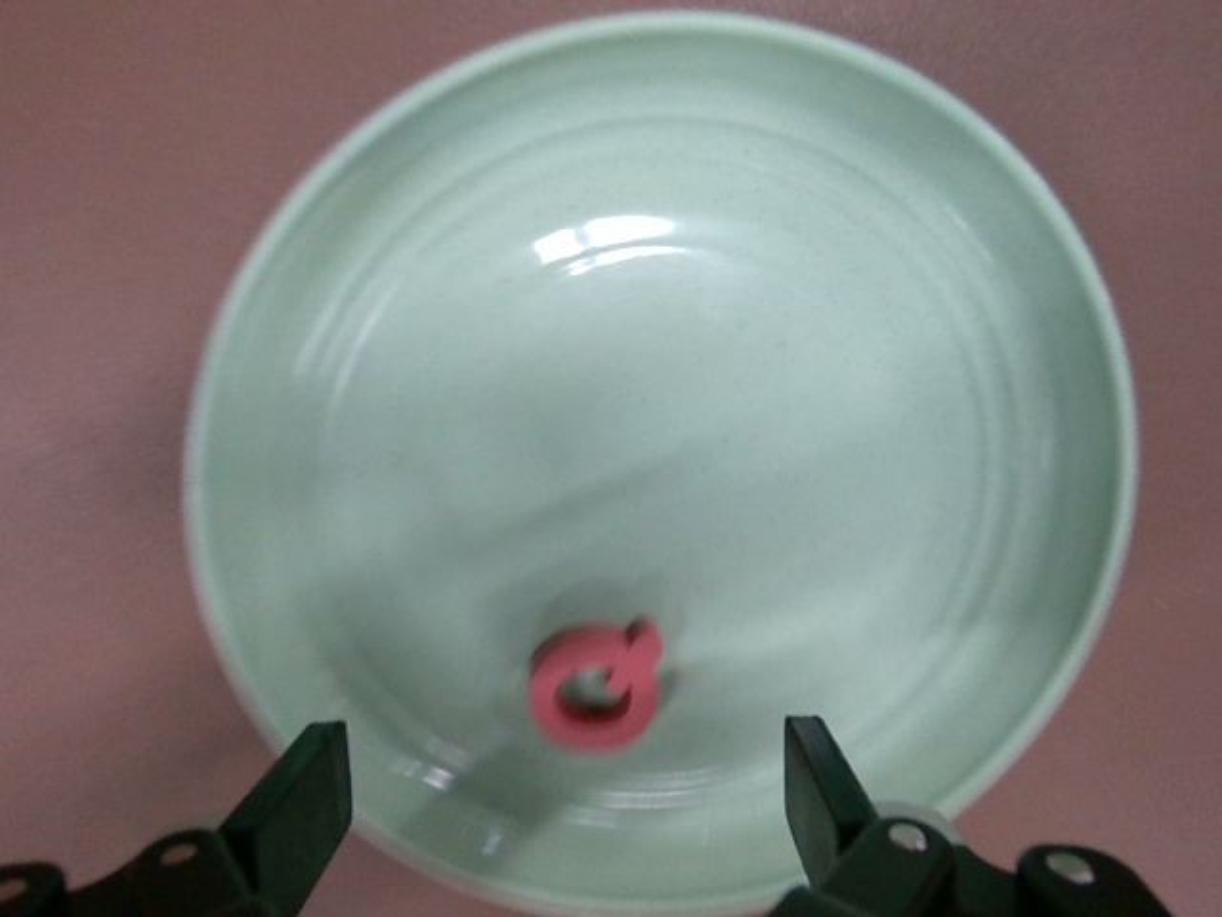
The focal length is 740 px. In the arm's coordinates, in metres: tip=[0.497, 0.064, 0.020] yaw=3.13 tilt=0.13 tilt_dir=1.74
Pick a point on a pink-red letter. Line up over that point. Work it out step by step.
Pink-red letter: pixel (600, 686)
Going straight down, the gripper lands at: (568, 690)
Offset right in the picture ≈ 0.008 m
Offset up in the picture ≈ -0.002 m
Picture right, in the arm's axes = (cos(yaw), sin(yaw)) = (cos(3.13), sin(3.13)) = (-1.000, 0.012)
Picture up, in the arm's axes = (-sin(yaw), cos(yaw)) = (-0.012, -1.000)
Move = offset right × picture right + offset up × picture up = 0.008 × (-1.000, 0.012) + (-0.002) × (-0.012, -1.000) = (-0.008, 0.002) m
New position = tip + move = (0.497, 0.064) + (-0.008, 0.002) = (0.489, 0.066) m
Distance to move = √((-0.008)² + 0.002²) = 0.008 m
Already lined up (within 0.02 m)? 0.008 < 0.02, so yes
